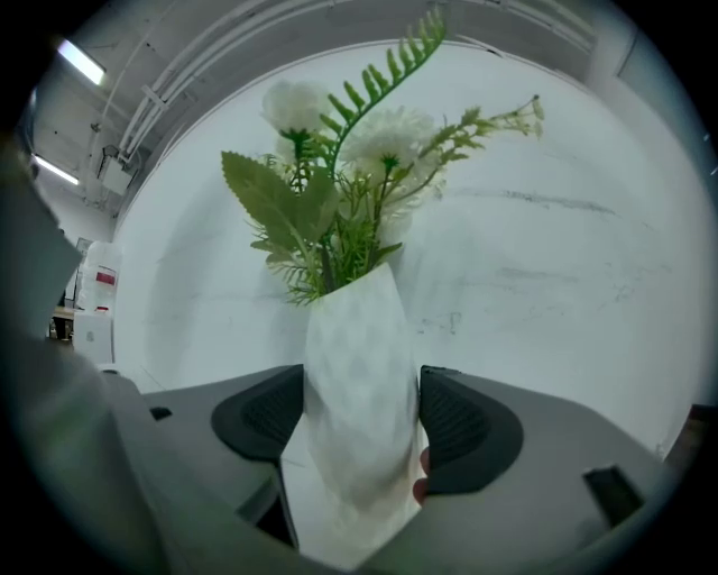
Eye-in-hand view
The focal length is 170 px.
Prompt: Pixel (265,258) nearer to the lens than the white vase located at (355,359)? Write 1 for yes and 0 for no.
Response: 0

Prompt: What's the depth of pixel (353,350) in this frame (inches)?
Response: 3.1 inches.

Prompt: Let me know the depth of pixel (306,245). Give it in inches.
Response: 3.8 inches.

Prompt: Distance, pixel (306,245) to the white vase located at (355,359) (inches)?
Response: 2.7 inches.

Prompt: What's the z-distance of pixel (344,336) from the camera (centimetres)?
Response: 8.2 centimetres.

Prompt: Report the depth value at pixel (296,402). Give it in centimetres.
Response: 7.6 centimetres.

